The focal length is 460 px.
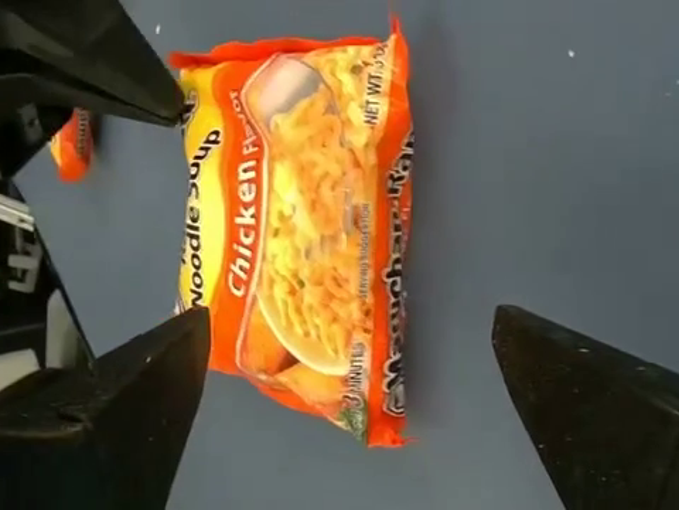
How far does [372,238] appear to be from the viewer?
0.126m

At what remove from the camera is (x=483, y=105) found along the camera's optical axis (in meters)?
0.131

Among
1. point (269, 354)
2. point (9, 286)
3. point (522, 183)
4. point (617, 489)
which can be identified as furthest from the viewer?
point (9, 286)

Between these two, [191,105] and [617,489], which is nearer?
[617,489]

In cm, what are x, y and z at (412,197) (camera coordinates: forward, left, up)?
(15.1, -2.4, 1.9)

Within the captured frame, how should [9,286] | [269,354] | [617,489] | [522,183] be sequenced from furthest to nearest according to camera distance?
[9,286], [269,354], [522,183], [617,489]

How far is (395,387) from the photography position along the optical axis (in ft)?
0.455

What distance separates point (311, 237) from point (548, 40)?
0.260 feet

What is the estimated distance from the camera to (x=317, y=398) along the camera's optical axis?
144 millimetres

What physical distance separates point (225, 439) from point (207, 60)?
200mm

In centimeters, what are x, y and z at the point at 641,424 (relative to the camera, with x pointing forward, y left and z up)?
(6.8, -4.4, -2.4)

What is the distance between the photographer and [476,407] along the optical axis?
0.479 ft

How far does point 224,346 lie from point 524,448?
99 millimetres

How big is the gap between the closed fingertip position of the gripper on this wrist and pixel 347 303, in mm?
24

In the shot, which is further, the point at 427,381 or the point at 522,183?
the point at 427,381

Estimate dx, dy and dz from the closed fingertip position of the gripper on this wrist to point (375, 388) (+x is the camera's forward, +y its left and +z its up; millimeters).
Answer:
(25, -4, -20)

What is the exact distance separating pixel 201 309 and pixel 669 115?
11.1 centimetres

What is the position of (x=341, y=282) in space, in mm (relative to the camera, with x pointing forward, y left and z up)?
(132, -1, -8)

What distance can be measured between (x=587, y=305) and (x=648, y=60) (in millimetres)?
58

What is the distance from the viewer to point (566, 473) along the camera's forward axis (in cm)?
8.5

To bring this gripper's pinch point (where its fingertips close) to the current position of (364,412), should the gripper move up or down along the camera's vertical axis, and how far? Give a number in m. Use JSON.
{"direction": "down", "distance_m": 0.028}

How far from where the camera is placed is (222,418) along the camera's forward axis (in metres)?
0.258

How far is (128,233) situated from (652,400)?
318 mm

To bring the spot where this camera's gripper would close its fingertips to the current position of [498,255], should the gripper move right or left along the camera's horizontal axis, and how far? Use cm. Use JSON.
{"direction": "right", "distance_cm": 3.9}

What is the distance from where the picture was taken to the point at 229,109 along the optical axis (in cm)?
15.0

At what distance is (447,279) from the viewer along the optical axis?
147 mm

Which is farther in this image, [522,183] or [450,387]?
[450,387]
